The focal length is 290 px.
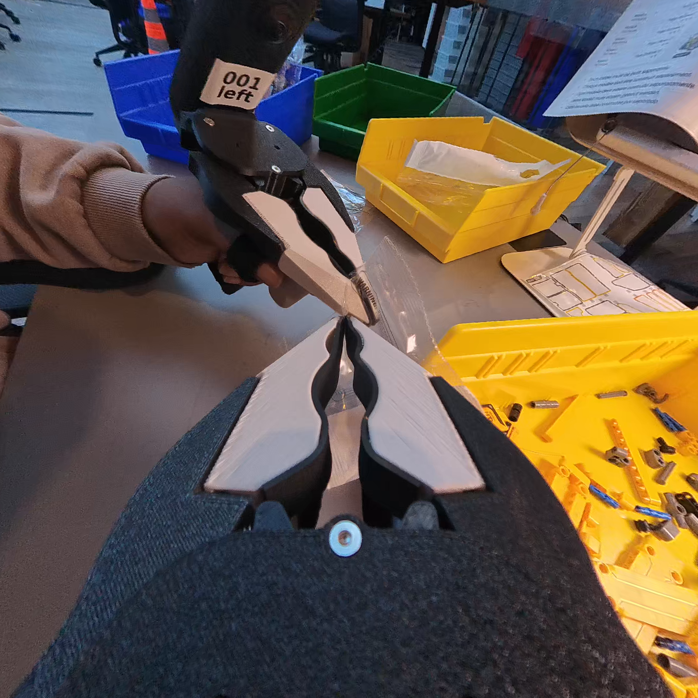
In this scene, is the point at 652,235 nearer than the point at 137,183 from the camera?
No

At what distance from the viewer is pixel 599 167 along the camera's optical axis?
42.5 centimetres

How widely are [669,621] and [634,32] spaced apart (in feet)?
1.59

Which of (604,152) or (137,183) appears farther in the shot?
(604,152)

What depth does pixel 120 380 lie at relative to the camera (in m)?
0.23

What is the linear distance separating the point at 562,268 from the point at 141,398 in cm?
50.3

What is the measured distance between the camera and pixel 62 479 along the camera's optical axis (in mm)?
184

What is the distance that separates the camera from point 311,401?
0.281ft

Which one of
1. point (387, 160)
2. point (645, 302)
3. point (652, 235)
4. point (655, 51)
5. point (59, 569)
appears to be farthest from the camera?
point (652, 235)

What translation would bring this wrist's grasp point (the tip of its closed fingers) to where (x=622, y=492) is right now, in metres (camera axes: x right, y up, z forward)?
(0.203, -0.121, 0.065)

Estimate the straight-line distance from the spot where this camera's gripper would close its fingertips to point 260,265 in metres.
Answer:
0.07

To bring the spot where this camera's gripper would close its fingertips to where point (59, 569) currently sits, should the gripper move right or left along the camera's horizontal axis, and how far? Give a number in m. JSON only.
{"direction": "left", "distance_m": 0.157}

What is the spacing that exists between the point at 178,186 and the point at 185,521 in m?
0.22

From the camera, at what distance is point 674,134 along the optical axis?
0.25 meters

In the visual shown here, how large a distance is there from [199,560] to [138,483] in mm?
185

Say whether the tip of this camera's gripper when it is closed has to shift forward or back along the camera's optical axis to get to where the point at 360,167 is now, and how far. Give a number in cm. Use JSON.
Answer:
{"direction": "forward", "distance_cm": 27.8}

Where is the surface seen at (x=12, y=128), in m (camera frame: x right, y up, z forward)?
(-0.235, 0.154, 0.205)

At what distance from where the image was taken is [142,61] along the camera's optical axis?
422 mm

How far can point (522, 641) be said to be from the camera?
41mm

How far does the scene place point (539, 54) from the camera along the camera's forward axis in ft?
11.76

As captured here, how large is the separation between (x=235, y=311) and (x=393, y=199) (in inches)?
10.36

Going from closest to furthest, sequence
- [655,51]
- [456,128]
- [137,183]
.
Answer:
[137,183] < [655,51] < [456,128]

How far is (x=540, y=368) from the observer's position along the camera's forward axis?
0.22 metres

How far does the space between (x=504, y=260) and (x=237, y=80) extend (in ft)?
1.24

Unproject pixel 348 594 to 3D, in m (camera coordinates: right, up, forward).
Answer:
(0.000, -0.038, 0.045)

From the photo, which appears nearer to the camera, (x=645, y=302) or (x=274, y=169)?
(x=274, y=169)

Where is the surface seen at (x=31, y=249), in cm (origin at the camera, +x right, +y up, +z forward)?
(-24.6, 7.7, 22.8)
